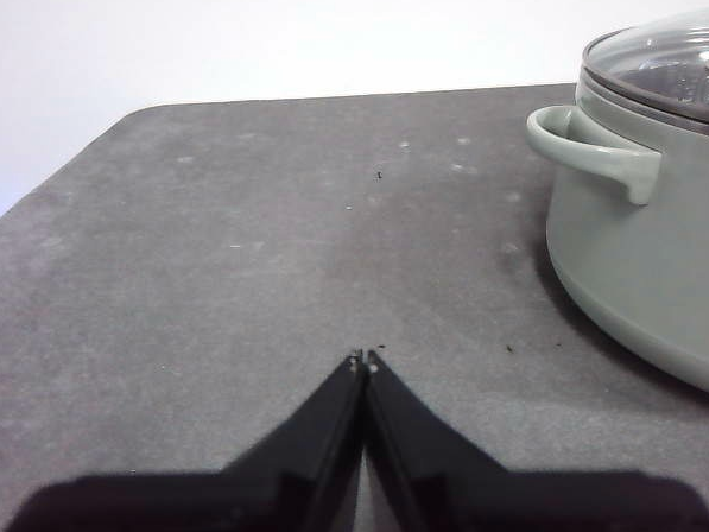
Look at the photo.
Point [265, 35] appears at a camera distance of 0.74 meters.
The estimated distance from point [364, 90] to point [6, 349] is 0.58 meters.
Between point [379, 437] and point [364, 90], the greater distance from the camera belongs to point [364, 90].
The image puts point [613, 310] at a depth of 0.28 meters.
From the lens, point [6, 349] is about 0.34 meters away.
Point [588, 430] has a depth from the camera of 0.26 meters.
